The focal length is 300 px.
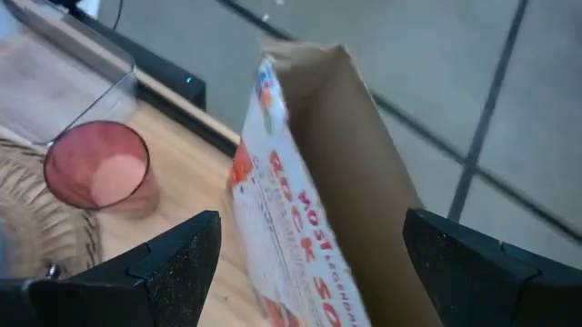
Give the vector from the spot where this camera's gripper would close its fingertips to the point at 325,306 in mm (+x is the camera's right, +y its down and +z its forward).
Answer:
(14, 74, 83)

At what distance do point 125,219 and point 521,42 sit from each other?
3.289 m

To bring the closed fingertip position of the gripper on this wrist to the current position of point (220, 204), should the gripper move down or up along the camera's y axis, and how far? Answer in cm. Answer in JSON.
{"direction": "down", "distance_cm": 4.3}

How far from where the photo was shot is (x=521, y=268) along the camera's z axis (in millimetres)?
62

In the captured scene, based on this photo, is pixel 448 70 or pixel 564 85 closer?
pixel 448 70

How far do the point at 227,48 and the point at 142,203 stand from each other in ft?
4.706

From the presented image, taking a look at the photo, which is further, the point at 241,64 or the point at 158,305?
the point at 241,64

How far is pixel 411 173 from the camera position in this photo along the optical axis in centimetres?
172.0

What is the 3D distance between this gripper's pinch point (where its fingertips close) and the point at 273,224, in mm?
145

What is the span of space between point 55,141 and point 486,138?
2337mm

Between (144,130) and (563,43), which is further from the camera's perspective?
(563,43)

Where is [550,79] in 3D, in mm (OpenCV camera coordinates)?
(2195, -719, 2434)

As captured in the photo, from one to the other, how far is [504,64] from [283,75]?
9.403 feet

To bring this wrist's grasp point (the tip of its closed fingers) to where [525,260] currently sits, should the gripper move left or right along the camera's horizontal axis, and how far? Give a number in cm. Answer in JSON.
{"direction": "right", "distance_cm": 4.3}

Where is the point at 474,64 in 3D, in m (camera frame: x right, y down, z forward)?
(1.436, -0.783, 2.249)

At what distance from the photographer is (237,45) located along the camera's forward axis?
5.276 feet

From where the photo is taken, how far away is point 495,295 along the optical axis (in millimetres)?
67

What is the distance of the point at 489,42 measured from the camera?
94.65 inches

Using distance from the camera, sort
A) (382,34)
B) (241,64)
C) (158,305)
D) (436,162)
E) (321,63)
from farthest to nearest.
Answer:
(382,34), (436,162), (241,64), (321,63), (158,305)

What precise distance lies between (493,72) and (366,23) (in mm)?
1102

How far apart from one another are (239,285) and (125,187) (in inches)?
8.14

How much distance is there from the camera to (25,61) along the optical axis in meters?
0.453

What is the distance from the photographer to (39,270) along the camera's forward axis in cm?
36.7

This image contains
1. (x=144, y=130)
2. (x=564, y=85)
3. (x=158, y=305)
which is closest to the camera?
(x=158, y=305)

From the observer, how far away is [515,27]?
2575mm

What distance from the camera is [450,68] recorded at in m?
2.161

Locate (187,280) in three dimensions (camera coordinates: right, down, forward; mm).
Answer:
(-26, 30, 76)
